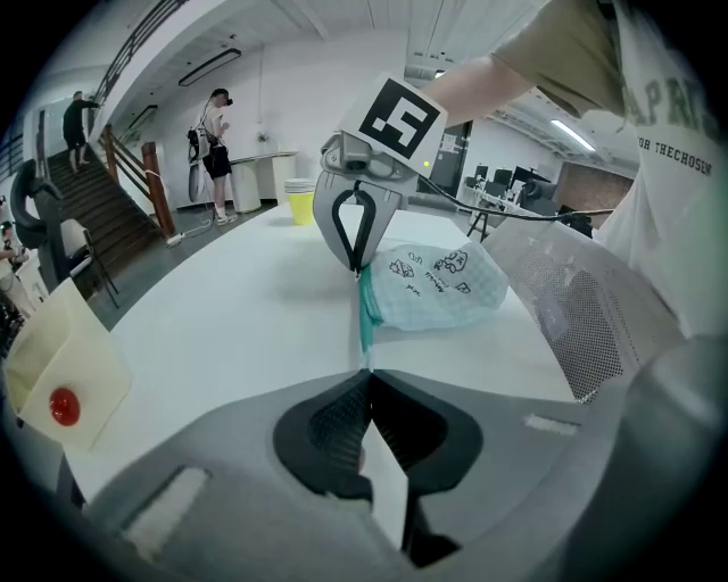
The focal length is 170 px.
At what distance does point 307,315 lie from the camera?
0.176 meters

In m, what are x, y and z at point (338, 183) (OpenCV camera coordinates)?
(-0.028, -0.104, 0.156)

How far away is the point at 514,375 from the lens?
12.7 cm

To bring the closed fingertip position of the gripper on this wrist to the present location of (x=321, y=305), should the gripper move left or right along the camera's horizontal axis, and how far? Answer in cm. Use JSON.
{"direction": "left", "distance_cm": 5.9}

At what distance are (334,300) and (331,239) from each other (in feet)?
0.231

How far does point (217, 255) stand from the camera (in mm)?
257

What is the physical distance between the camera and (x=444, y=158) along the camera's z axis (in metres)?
3.733

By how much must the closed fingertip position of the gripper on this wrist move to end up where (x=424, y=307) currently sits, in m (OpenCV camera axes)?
(0.051, -0.032, 0.058)

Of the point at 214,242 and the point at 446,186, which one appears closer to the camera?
the point at 214,242

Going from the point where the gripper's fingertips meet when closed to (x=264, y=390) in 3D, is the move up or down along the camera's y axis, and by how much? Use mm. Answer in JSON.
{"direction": "down", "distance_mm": 29}

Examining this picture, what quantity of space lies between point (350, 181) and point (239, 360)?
202mm

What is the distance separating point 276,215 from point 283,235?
0.164 m

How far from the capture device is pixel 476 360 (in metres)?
0.143

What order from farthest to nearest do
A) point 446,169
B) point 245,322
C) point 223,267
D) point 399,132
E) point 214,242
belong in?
point 446,169 → point 214,242 → point 223,267 → point 245,322 → point 399,132

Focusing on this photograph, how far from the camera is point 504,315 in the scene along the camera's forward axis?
0.634 ft

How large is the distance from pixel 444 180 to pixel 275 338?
17.910 feet

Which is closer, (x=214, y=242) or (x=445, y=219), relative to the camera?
(x=214, y=242)

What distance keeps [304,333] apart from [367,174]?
0.562ft

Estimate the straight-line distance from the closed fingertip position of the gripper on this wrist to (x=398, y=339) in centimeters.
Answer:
5.6

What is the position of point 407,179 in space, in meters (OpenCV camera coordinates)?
(0.044, -0.116, 0.165)

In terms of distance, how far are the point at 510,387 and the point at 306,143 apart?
9.322ft

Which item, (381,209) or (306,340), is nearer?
(306,340)

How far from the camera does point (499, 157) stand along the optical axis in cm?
315.4

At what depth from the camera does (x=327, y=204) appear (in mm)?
162

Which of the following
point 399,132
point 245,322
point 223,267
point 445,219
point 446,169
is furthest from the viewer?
point 446,169

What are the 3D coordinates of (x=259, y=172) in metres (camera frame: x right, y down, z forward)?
(-1.677, -1.804, 2.143)

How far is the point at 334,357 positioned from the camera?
142 mm
